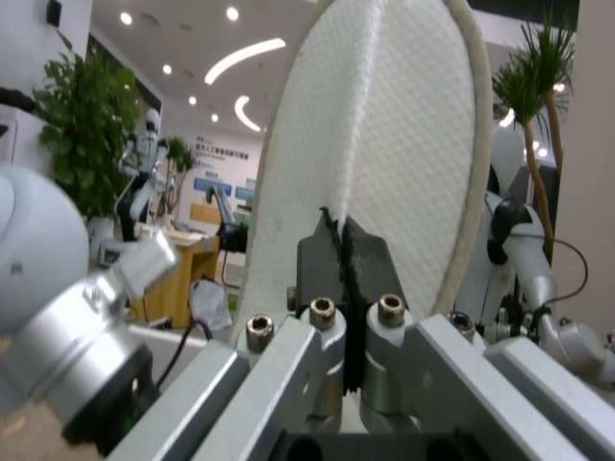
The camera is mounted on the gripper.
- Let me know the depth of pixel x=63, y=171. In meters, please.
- Approximately 2.39 meters
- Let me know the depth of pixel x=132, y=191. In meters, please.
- Approximately 2.77 meters
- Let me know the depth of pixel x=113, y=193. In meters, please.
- Approximately 2.70 meters
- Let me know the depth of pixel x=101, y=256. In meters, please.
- Approximately 2.72 meters
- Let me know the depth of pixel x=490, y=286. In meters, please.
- Approximately 1.12 meters
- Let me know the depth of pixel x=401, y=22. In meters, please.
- Approximately 0.15 meters
